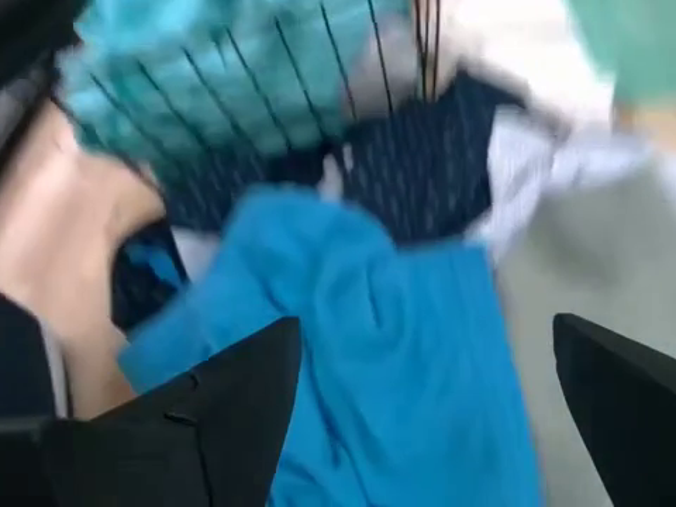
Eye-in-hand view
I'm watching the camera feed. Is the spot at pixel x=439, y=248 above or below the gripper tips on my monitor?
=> Above
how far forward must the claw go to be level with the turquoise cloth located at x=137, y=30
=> 9.1 in
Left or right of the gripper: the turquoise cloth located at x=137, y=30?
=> Left
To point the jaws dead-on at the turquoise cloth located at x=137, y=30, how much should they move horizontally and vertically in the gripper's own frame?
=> Left: 7.0 in; up: 3.7 in
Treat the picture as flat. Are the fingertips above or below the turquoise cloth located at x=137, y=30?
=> Below
